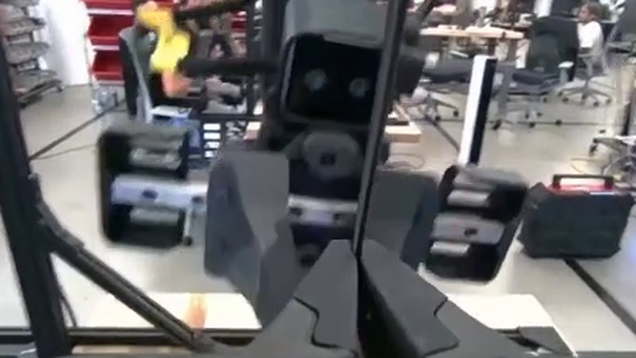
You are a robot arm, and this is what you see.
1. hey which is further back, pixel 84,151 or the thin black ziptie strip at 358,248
pixel 84,151
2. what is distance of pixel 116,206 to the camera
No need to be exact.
8 in
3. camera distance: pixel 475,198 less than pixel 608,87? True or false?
true
